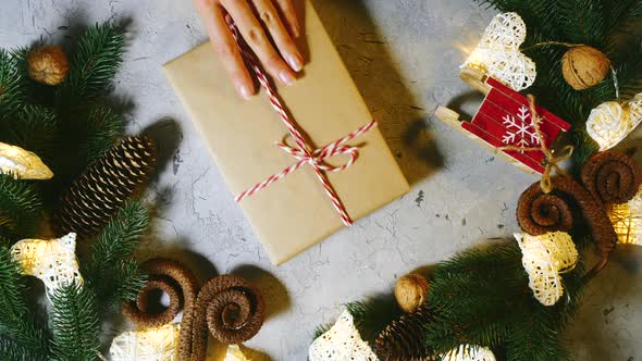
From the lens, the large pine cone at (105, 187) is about 64.4 centimeters away.
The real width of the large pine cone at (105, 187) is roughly 4.2 centimeters.
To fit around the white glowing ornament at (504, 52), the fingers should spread 6.3 centimeters.
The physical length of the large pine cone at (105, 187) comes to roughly 10.9 centimeters.
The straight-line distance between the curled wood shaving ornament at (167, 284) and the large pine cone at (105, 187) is 10.1 centimeters.
